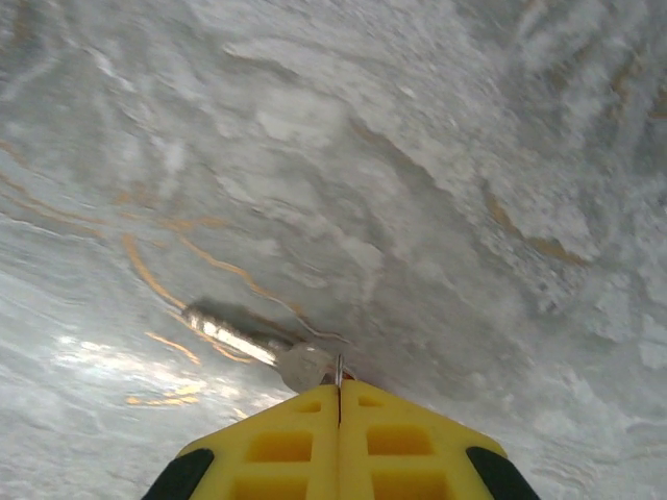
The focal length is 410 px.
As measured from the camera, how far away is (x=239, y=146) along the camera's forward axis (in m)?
0.11

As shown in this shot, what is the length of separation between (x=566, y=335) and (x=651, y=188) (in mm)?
49

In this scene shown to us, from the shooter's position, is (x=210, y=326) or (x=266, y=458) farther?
(x=210, y=326)

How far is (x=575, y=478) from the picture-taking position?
0.12 meters

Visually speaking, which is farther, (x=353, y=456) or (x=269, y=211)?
(x=269, y=211)

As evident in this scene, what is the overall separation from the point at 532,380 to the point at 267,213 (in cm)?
9.3

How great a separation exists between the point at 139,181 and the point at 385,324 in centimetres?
8.2

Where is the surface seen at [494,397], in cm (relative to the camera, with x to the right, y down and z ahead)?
(4.8, 4.5, 12.3)

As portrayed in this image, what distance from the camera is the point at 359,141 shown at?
11.4cm

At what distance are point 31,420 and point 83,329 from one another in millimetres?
34

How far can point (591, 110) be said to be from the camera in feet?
0.37

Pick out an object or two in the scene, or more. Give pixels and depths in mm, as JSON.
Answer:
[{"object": "key", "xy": [297, 363], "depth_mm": 120}]

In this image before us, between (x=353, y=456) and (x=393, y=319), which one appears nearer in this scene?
(x=353, y=456)

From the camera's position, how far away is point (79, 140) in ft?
0.38

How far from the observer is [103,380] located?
122 millimetres

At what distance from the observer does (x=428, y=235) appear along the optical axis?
0.12m

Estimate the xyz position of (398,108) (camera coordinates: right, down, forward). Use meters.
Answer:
(0.018, -0.039, 0.113)

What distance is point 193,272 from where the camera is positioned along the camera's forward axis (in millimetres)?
119
